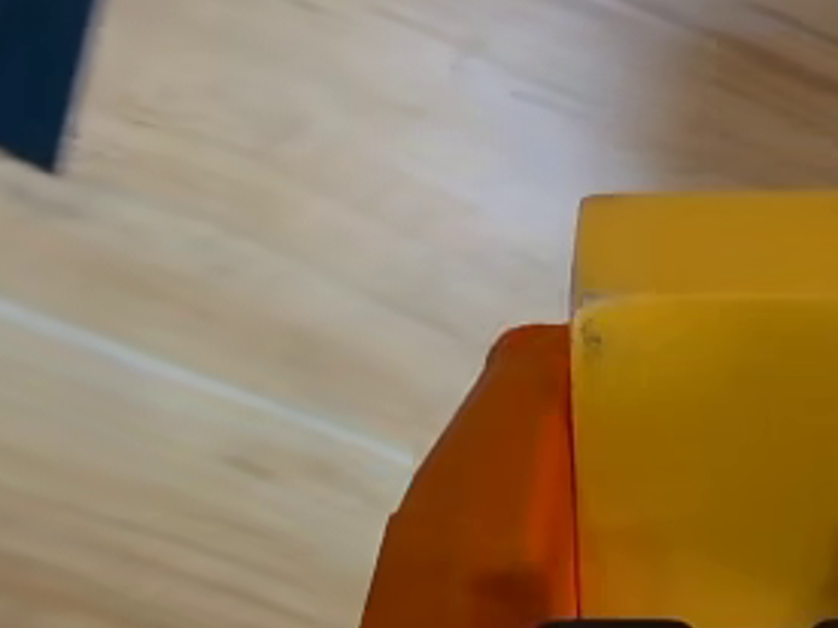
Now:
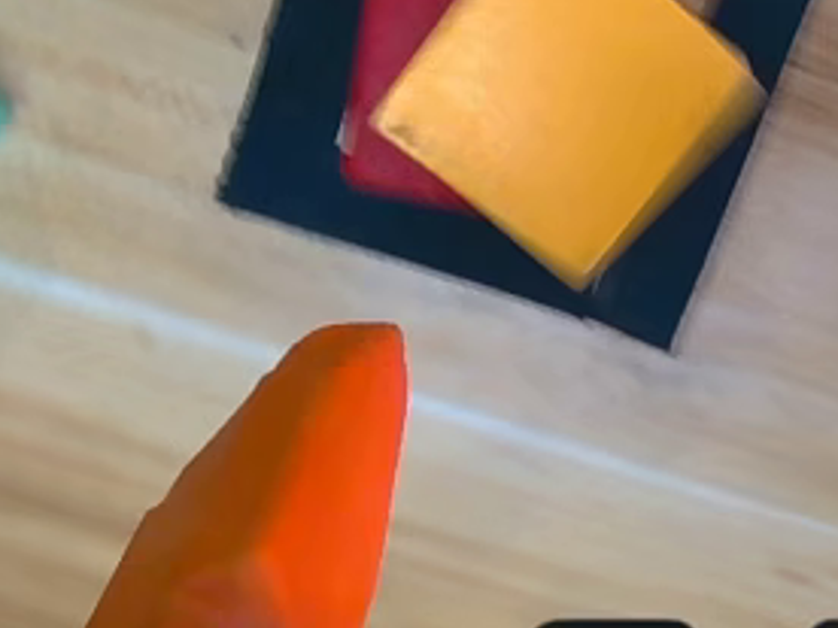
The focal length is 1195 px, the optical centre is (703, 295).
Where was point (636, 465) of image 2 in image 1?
[37, 315]
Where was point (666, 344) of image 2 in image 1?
[48, 163]
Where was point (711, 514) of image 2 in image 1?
[138, 381]
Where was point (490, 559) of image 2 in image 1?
out of view
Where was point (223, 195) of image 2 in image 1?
out of view
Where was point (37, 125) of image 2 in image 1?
out of view
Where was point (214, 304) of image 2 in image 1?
out of view
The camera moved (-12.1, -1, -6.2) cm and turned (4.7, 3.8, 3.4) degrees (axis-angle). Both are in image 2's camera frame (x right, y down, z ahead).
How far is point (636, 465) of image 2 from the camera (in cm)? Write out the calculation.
Same point in image 1: (37, 315)
Lens distortion: small
With the camera's turn undone = (37, 315) rotated by (-4.7, -3.8, -3.4) degrees = (-70, 460)
Shift in x = -70 - 636 = -706 px
Pixels from centre = -70 - 703 = -773 px
Depth = (focal length · move right - pixels from centre · move ahead) / shift = (1195 · (-12.1) - (-773) · (-6.2)) / (-706) = (-14459.5 - 4792.6) / (-706) = -19252.1 / (-706) = 27.3 cm
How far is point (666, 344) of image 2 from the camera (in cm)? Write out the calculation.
Same point in image 1: (48, 163)
Lens distortion: small
With the camera's turn undone = (48, 163) rotated by (-4.7, -3.8, -3.4) degrees = (-60, 301)
Shift in x = -60 - 666 = -726 px
Pixels from centre = -60 - 703 = -763 px
Depth = (focal length · move right - pixels from centre · move ahead) / shift = (1195 · (-12.1) - (-763) · (-6.2)) / (-726) = (-14459.5 - 4730.6) / (-726) = -19190.1 / (-726) = 26.4 cm
